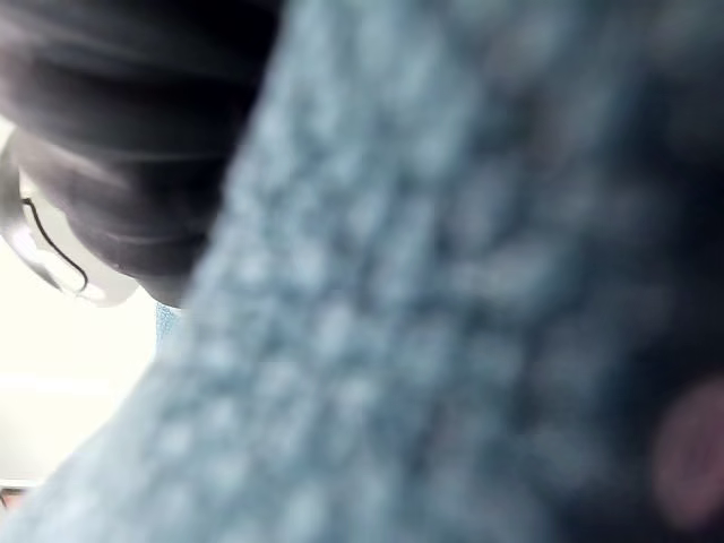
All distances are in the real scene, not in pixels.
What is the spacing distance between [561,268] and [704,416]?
0.068ft

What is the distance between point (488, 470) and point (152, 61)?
6.8 centimetres

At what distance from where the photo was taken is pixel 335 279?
54 millimetres

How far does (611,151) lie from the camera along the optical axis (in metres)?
0.04

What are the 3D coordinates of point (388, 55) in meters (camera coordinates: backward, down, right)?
(-0.053, -0.035, 0.006)

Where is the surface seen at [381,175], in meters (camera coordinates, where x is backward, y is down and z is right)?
(-0.054, -0.017, 0.005)

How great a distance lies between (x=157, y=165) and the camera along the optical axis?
7.5 cm

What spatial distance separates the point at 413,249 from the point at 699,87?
0.04 m

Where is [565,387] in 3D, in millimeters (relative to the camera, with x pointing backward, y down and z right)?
(-41, 12, 25)

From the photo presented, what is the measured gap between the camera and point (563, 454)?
39mm

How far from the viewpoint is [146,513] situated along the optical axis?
0.04m

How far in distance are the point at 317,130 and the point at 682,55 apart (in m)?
0.05

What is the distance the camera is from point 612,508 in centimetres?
3.5

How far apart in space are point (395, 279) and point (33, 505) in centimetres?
4.8

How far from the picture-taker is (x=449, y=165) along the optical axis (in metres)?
0.05

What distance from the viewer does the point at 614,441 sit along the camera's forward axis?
0.04m

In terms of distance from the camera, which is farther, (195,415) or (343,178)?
(343,178)

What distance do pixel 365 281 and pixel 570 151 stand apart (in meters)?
0.03

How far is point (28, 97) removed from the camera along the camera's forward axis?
0.156 feet
